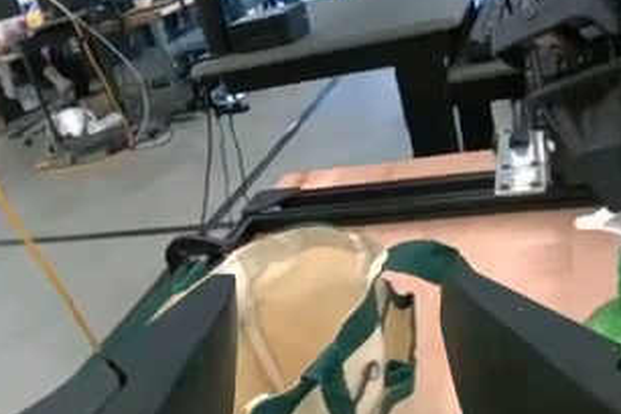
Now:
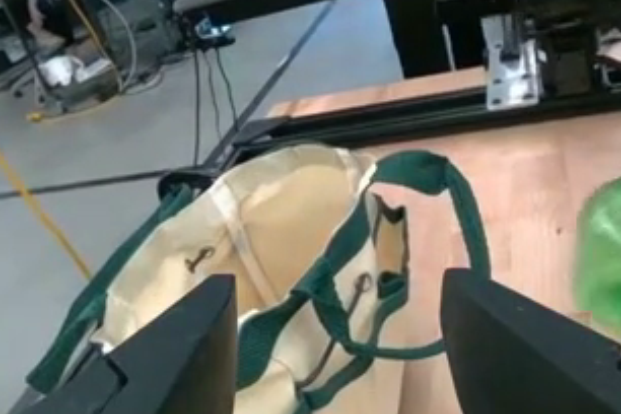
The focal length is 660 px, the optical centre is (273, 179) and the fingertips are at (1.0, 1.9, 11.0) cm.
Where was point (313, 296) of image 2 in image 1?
[322, 383]
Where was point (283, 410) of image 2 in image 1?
out of view
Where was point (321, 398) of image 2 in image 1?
out of view
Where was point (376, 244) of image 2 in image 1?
[384, 331]
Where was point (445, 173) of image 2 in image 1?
[454, 264]
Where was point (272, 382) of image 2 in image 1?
out of view
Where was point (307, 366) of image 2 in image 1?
out of view
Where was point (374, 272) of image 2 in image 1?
[381, 360]
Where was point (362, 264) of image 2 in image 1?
[370, 352]
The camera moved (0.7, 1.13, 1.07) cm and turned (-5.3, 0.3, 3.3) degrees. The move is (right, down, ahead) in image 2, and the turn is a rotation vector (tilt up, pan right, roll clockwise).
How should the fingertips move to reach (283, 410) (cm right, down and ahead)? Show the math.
Match in image 1: out of view, so can't triangulate
Depth by eye ~ 27.1 cm
Right of the camera = (x - centre x) * depth / focal length = (283 - 273) * 27.1 / 660 = 0.4 cm
Down from the camera = (y - centre y) * depth / focal length = (410 - 179) * 27.1 / 660 = 9.5 cm
Offset = (right, down, depth) - fingertips = (0.4, 9.5, 27.1) - (1.0, 1.9, 11.0) = (-0.6, 7.6, 16.1) cm
Between the fingers? no
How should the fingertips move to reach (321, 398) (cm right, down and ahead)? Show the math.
Match in image 1: out of view, so can't triangulate
Depth by eye ~ 28.2 cm
Right of the camera = (x - centre x) * depth / focal length = (321 - 273) * 28.2 / 660 = 2.1 cm
Down from the camera = (y - centre y) * depth / focal length = (398 - 179) * 28.2 / 660 = 9.4 cm
Offset = (right, down, depth) - fingertips = (2.1, 9.4, 28.2) - (1.0, 1.9, 11.0) = (1.1, 7.5, 17.2) cm
Between the fingers? no
